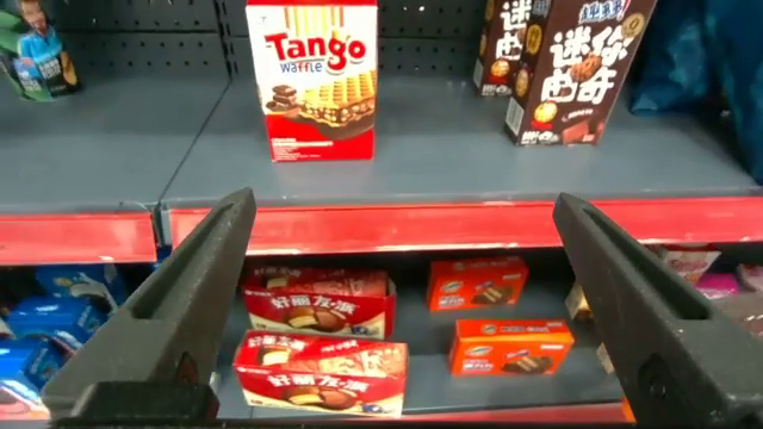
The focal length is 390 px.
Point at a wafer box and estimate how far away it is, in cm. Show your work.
Position in the image: (312, 78)
Edge pixels: (256, 81), (377, 81)
Span in pixels = 377 − 256 = 121 px
Real span ≈ 9.9 cm
Distance from the camera = focal length × real span ÷ span in pixels = 390 × 9.9 ÷ 121 = 31.9 cm
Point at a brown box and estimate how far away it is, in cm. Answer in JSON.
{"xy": [565, 66], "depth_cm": 35.9}
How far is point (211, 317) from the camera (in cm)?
9.1
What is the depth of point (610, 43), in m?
0.350
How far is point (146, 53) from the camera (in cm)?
50.5
